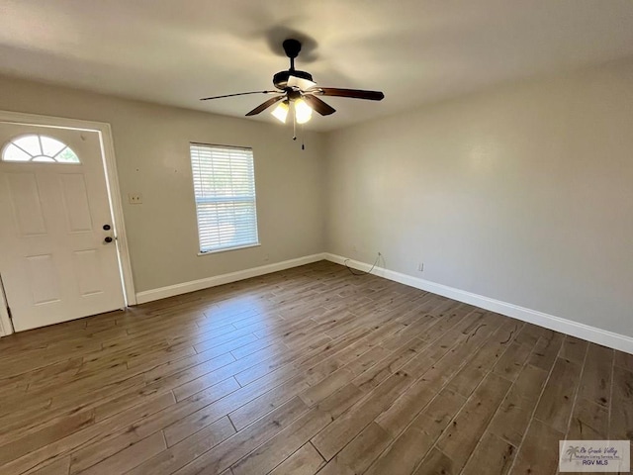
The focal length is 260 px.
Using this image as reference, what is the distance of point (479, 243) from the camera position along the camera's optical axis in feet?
10.3

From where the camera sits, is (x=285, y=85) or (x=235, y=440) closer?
(x=235, y=440)

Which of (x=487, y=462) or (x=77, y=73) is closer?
(x=487, y=462)

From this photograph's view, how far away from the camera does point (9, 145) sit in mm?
2557

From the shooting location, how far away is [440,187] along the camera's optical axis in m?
3.40

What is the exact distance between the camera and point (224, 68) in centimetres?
232

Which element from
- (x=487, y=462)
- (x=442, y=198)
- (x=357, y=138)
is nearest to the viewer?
(x=487, y=462)

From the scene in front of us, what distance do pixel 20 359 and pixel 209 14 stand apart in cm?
320

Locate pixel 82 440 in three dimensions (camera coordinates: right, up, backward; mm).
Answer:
(-1378, -1198, -1553)

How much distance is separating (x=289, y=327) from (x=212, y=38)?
2580 mm

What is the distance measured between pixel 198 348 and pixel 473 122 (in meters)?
3.76

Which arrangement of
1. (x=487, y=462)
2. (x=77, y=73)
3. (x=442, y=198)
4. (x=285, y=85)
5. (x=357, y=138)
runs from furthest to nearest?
(x=357, y=138), (x=442, y=198), (x=77, y=73), (x=285, y=85), (x=487, y=462)

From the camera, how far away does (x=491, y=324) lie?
281 centimetres

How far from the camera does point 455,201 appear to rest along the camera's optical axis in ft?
10.8

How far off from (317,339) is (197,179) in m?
2.74

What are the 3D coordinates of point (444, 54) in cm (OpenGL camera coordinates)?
(103, 147, -212)

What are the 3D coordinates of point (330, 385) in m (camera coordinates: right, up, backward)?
(0.11, -1.10, -1.96)

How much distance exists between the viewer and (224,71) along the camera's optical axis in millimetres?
2377

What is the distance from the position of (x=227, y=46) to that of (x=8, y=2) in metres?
1.18

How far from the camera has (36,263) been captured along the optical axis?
2768 millimetres

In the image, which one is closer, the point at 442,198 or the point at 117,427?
the point at 117,427

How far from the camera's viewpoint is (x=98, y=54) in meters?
2.07

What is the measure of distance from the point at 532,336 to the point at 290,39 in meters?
3.36
